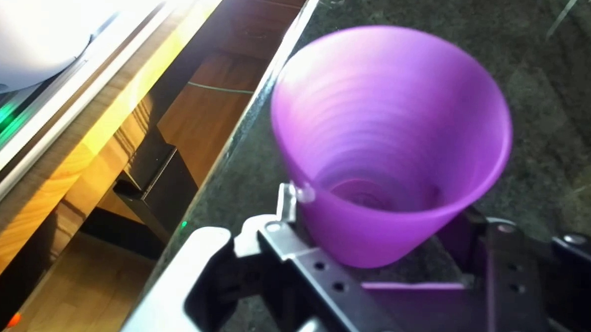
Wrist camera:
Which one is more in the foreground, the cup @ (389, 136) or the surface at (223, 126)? The cup @ (389, 136)
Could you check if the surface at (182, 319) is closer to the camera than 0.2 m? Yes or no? Yes
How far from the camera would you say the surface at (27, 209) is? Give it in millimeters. 333 mm
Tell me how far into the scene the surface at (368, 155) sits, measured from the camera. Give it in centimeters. 17.7 cm
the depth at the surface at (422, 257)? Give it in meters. 0.177 m
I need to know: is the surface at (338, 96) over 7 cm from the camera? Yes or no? Yes
